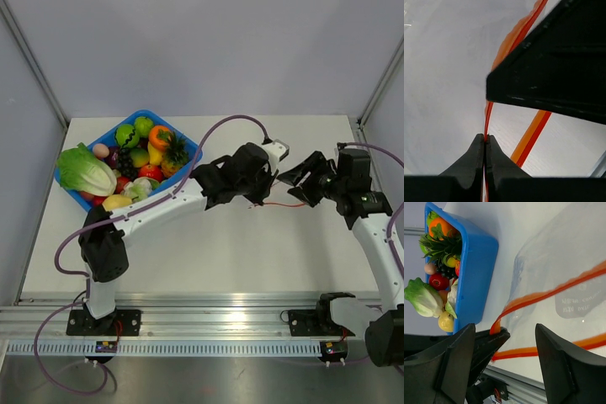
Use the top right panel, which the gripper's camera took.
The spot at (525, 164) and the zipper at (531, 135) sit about 5 centimetres from each other.
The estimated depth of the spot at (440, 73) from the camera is 34 centimetres.
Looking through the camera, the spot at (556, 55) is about 8 centimetres away.
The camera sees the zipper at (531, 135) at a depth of 36 centimetres.
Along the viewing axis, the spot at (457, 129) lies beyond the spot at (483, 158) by 23 centimetres.
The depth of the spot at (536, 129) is 36 centimetres.
